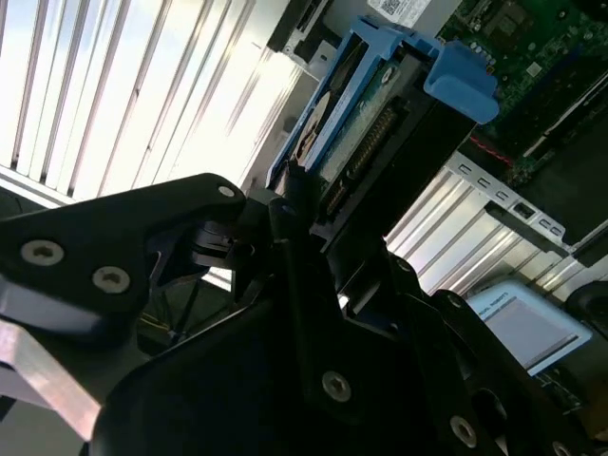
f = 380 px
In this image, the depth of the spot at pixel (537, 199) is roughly 461 millimetres.
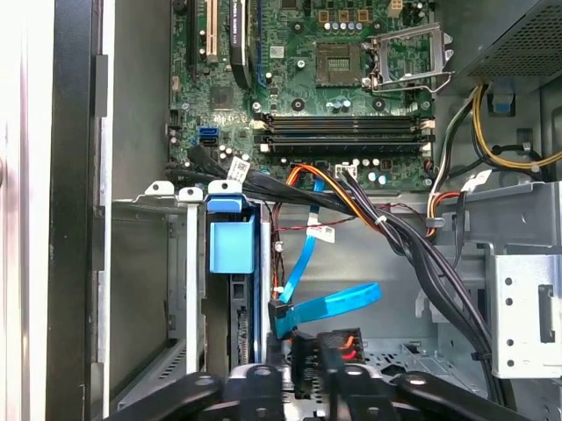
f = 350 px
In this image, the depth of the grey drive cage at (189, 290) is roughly 182 millimetres.
